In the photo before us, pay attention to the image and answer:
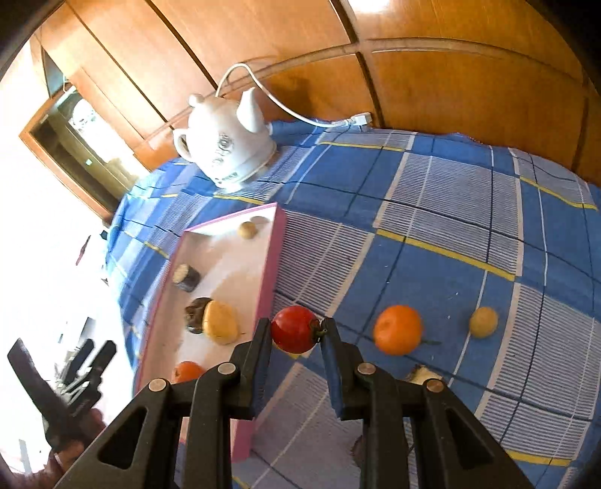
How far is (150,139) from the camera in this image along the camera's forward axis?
2.742ft

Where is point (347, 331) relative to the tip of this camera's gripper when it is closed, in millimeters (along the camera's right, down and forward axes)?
(46, 26, 73)

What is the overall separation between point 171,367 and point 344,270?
257 mm

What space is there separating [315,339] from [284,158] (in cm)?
37.4

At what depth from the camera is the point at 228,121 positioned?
1.040 ft

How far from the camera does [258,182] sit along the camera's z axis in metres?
0.389

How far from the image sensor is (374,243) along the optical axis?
9.29 inches

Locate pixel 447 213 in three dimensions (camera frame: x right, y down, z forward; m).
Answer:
(0.170, -0.056, 0.213)

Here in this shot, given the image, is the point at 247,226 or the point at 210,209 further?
the point at 210,209

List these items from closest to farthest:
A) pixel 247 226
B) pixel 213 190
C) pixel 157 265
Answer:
pixel 247 226 → pixel 157 265 → pixel 213 190

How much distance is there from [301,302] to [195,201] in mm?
363

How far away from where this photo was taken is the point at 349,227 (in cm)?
25.8

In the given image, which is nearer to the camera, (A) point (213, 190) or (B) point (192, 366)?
(B) point (192, 366)

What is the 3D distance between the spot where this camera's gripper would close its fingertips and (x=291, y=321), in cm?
2.6

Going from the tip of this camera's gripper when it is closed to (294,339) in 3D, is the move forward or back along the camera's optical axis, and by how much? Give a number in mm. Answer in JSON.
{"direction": "back", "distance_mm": 26}

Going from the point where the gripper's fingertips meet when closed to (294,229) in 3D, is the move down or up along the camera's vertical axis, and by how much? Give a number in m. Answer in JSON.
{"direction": "up", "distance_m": 0.079}

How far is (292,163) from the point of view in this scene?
15.03 inches

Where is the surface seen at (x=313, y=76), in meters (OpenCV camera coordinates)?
(0.033, -0.339, 0.320)

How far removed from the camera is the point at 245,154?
0.358 metres

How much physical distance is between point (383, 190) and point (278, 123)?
0.352 meters

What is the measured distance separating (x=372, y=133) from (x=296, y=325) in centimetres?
36.4

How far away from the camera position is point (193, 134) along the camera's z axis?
0.333 m

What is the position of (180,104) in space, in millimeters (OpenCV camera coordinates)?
(-364, -503, 535)

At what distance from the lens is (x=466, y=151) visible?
23.4 centimetres

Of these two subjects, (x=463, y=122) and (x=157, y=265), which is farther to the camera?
(x=157, y=265)

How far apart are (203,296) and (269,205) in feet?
0.498

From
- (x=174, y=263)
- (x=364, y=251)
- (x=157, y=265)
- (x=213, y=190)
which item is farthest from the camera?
(x=213, y=190)
